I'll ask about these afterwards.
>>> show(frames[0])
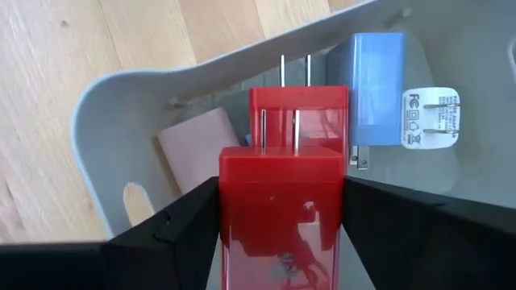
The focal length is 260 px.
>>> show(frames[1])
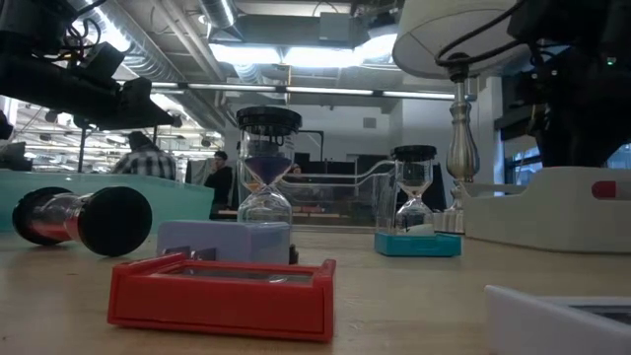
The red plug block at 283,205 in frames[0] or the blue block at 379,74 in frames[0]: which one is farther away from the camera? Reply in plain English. I'd go with the blue block.
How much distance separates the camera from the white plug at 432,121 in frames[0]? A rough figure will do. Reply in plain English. Around 13 cm.
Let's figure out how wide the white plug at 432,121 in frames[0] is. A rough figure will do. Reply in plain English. Something like 3 cm.
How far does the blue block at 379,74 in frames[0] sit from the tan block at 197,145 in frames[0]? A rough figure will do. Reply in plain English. About 10 cm, straight-line.
